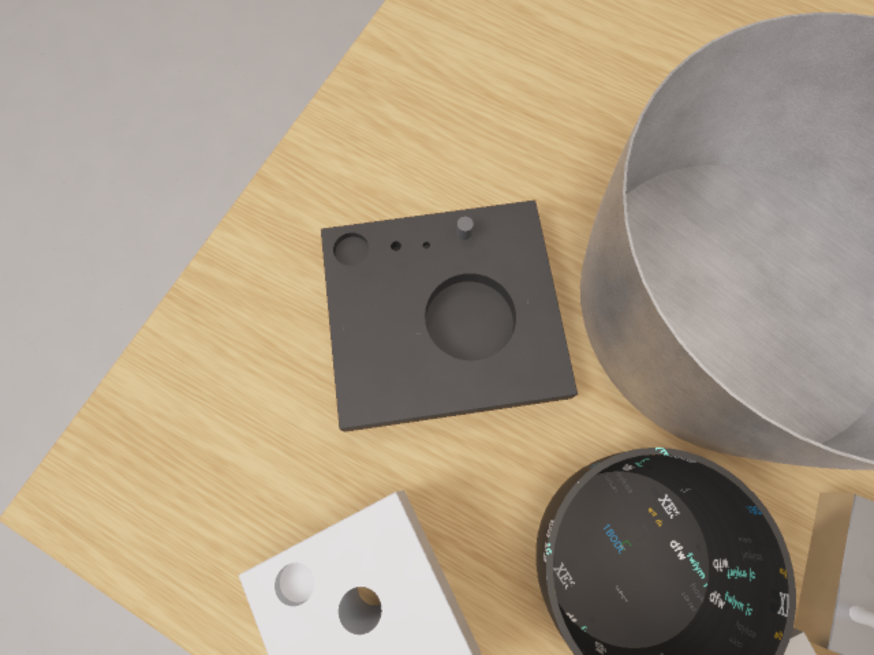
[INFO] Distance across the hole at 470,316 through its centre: 52 millimeters
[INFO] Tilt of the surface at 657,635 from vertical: 89°
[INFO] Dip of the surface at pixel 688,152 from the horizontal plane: 82°
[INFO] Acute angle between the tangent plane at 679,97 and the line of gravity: 3°
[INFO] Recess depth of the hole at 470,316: 13 millimeters
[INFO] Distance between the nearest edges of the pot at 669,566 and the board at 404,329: 36 millimeters
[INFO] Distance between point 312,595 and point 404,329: 140 millimeters
